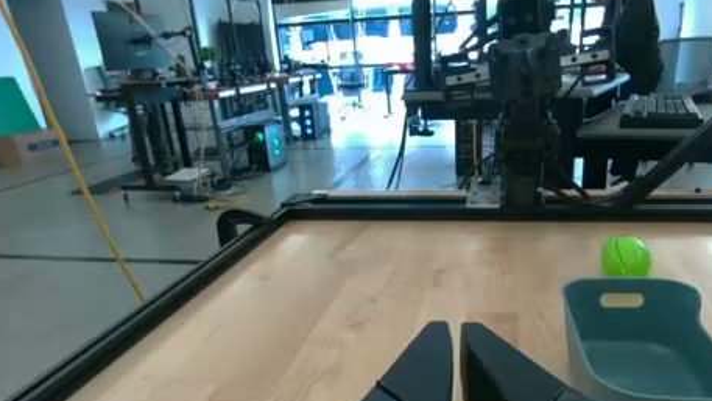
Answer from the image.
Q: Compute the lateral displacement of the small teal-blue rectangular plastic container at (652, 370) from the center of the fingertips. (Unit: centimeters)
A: Maybe 17.7 cm to the right.
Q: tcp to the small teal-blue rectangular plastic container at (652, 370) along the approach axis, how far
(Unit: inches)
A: Close to 9.6 in.
